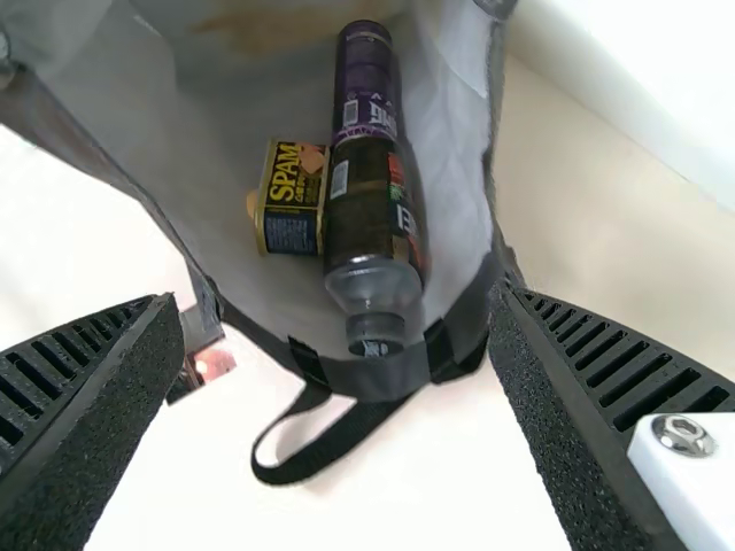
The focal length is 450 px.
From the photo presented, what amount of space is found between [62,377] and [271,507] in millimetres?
254

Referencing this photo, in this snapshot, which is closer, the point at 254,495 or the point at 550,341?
the point at 550,341

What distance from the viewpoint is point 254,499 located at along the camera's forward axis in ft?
0.98

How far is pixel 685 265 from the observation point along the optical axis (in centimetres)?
32.3

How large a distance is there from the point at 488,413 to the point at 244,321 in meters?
0.17

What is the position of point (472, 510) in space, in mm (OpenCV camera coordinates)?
(64, 145, 275)

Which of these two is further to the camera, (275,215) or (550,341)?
(275,215)

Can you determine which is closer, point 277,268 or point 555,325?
point 555,325

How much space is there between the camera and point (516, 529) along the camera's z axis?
267 millimetres

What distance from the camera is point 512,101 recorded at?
1.379 ft

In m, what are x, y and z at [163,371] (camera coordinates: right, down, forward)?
(-0.048, 0.023, 0.105)

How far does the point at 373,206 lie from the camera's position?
1.039 ft

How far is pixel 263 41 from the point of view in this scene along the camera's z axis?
0.47 m

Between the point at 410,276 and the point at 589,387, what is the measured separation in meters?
0.23

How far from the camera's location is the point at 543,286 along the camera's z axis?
0.33 metres

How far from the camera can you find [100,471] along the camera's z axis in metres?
0.08

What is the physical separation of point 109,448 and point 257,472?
250 millimetres
